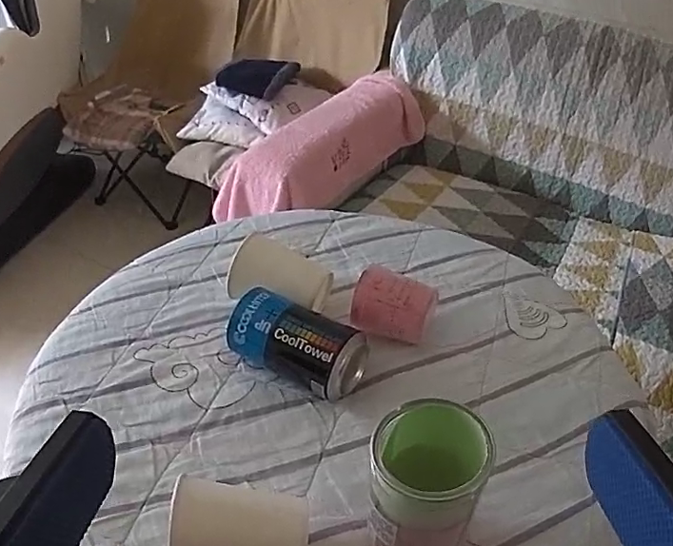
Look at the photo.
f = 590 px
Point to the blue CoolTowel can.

(298, 343)

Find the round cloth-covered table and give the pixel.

(188, 413)

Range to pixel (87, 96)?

197.0 centimetres

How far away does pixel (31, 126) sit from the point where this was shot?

177.9 centimetres

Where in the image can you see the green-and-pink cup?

(428, 498)

